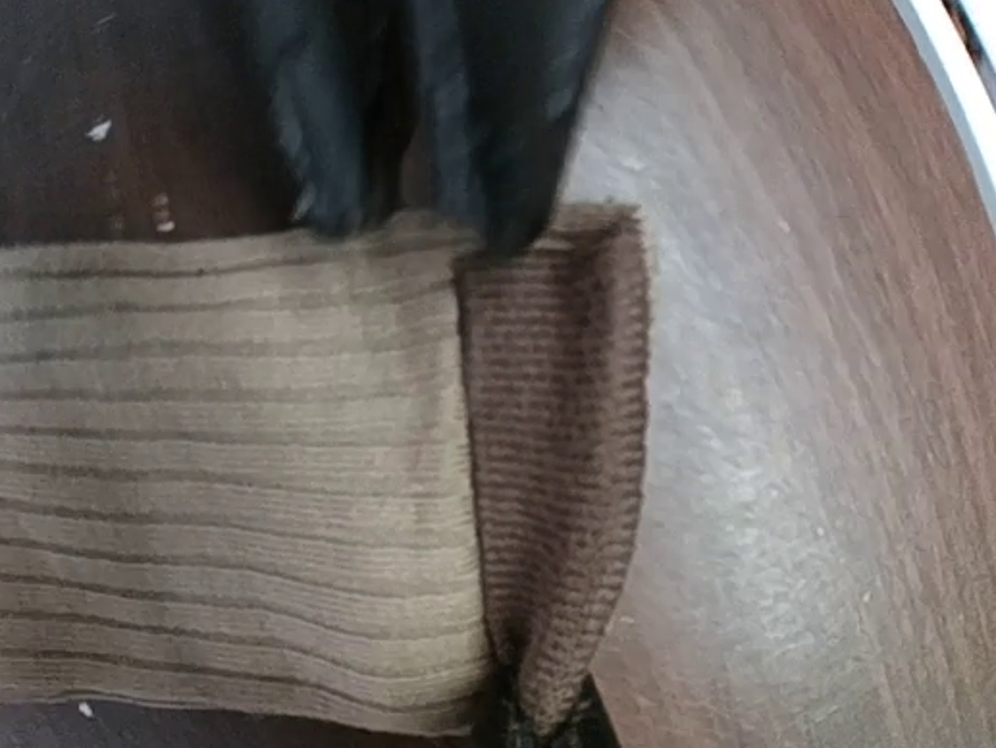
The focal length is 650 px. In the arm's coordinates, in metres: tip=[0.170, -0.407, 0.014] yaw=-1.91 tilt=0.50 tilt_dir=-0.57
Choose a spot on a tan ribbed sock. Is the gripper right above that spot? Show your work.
Tan ribbed sock: pixel (191, 459)
Where the gripper would land: (538, 688)
Gap right in the image: about -0.053 m
Gap up in the image: about 0.037 m
Image right, in the arm's axes = (cos(yaw), sin(yaw)) = (cos(-1.91), sin(-1.91)) = (-0.333, -0.943)
Image up, in the arm's axes = (-sin(yaw), cos(yaw)) = (0.943, -0.333)
Move = gap right * image right + gap up * image up = -0.053 * (-0.333, -0.943) + 0.037 * (0.943, -0.333) = (0.053, 0.038) m
Goal = tip + move = (0.170, -0.407) + (0.053, 0.038) = (0.223, -0.369) m
Length of the move = sqrt(0.053^2 + 0.038^2) = 0.065 m
Lined up (within 0.02 m)? 0.065 >= 0.02, so no
